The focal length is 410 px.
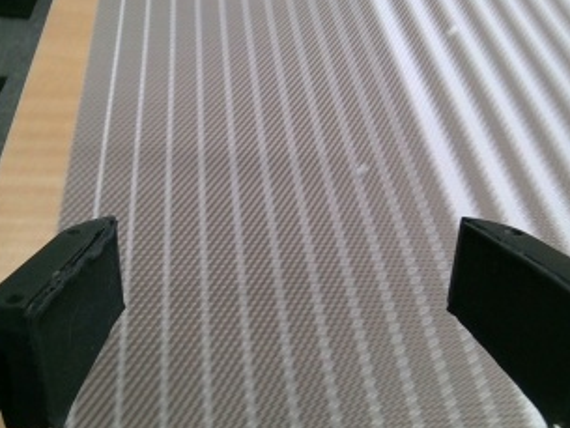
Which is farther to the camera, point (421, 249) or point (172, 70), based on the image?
point (172, 70)

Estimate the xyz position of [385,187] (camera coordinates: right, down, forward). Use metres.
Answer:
(0.041, -0.011, 0.173)

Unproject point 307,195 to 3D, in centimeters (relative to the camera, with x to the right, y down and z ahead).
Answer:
(0.9, -0.7, 16.3)

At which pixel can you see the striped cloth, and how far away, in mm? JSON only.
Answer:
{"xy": [285, 195], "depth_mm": 161}

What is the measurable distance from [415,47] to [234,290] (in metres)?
0.168

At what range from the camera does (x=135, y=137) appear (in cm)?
16.2

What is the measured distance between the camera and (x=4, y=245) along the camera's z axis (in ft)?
0.429

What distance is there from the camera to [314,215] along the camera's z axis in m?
0.159

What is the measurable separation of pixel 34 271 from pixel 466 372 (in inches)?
5.28

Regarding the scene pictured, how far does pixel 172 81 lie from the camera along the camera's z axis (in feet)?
0.592

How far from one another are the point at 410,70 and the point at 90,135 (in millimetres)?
159

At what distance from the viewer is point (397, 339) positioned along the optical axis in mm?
141

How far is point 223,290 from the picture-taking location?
13.7 cm

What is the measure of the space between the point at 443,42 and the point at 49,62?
8.02 inches

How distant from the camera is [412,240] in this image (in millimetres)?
162

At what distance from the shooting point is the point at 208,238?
0.146 metres

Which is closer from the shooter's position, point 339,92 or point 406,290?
point 406,290

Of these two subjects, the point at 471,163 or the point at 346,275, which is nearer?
the point at 346,275
